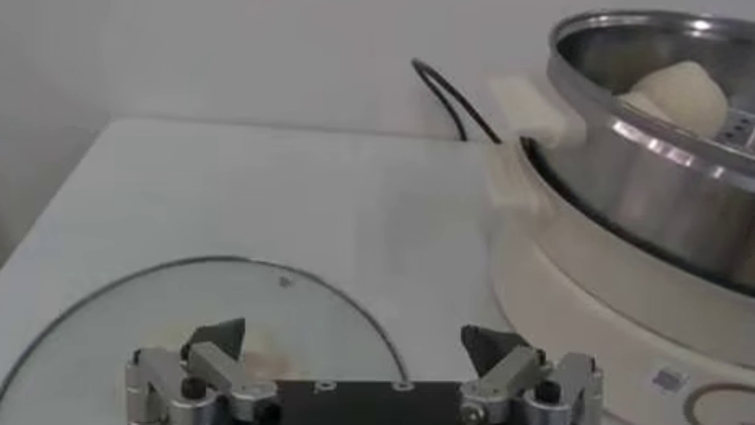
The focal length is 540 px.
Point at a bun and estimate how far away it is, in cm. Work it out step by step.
Pixel: (675, 95)
Edges: (644, 76), (728, 114)
Span in the image = sqrt((728 - 644)**2 + (114 - 76)**2) = 92 px
Actual span ~ 7.0 cm
Distance from the camera = focal length * actual span / span in the image = 540 * 7.0 / 92 = 41.1 cm
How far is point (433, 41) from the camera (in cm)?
62.6
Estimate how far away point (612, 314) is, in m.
0.36
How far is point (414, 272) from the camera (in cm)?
50.2
